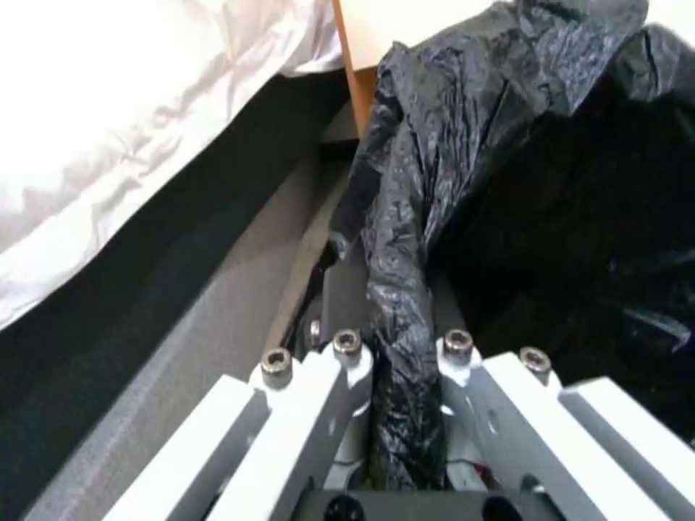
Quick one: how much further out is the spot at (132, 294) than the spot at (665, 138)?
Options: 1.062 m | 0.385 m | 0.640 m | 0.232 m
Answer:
0.232 m
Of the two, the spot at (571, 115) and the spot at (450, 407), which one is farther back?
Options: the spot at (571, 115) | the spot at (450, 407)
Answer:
the spot at (571, 115)
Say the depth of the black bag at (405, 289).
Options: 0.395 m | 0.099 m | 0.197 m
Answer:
0.099 m
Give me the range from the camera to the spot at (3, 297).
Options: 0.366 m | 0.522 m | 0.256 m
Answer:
0.256 m
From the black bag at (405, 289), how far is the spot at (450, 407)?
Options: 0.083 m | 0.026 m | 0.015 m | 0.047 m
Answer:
0.026 m
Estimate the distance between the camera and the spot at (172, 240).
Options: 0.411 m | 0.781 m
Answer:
0.411 m
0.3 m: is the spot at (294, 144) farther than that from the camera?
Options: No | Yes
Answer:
Yes
